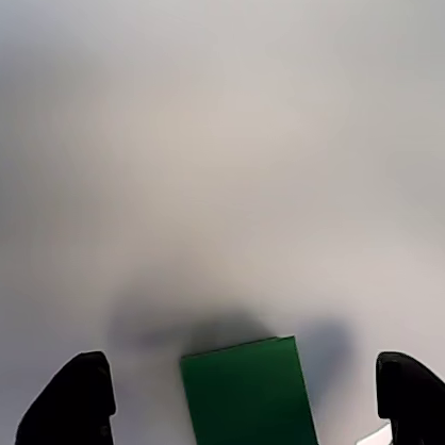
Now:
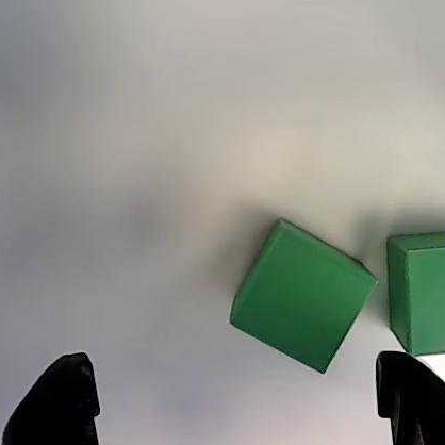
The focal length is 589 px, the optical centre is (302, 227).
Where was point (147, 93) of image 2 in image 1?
[176, 286]
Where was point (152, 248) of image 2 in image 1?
[152, 439]
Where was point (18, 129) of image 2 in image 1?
[32, 279]
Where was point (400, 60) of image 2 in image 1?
[422, 305]
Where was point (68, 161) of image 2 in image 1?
[80, 331]
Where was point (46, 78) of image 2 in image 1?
[72, 235]
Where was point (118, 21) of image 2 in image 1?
[159, 201]
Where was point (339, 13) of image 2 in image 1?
[375, 249]
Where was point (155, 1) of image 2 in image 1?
[201, 191]
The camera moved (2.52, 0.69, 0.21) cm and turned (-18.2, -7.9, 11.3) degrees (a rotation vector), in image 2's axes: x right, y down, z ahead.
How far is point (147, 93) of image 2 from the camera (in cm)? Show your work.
In image 1: (176, 286)
Lens distortion: too large to triangulate
Depth ≈ 13.3 cm
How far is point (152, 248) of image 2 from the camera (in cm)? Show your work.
In image 1: (152, 439)
Lens distortion: too large to triangulate
Depth ≈ 13.7 cm
